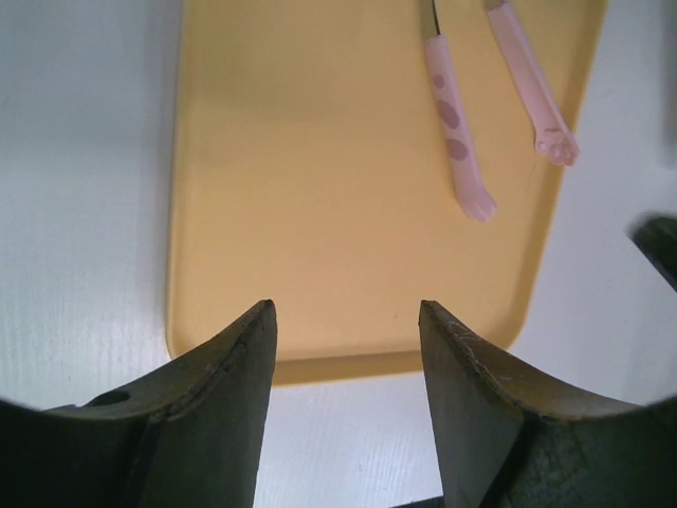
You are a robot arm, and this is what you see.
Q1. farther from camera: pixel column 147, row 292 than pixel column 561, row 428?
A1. Yes

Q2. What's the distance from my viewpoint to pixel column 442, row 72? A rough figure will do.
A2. 9 inches

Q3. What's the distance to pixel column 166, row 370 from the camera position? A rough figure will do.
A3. 4 inches

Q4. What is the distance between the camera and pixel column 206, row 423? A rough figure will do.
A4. 3 inches

